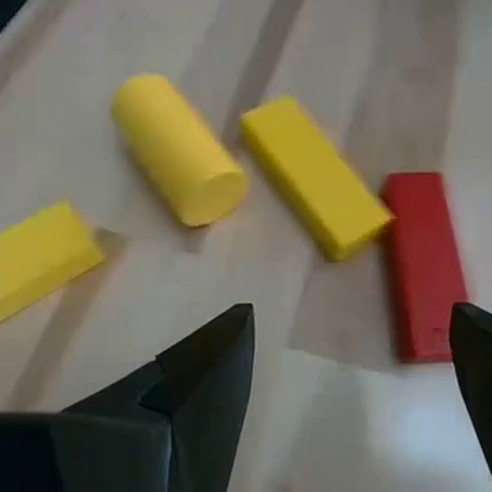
For the red block near column 424, row 267 to get to the yellow cylinder, it must be dragged across the image to the left.
The answer for where the red block near column 424, row 267 is vertically in the image relative to the yellow cylinder is down.
In this photo, the way the yellow bar must go, left or right, to reach the red block near column 424, row 267 is right.
Sliding the yellow bar over to the red block near column 424, row 267 would move it in the image in this vertical direction: down.
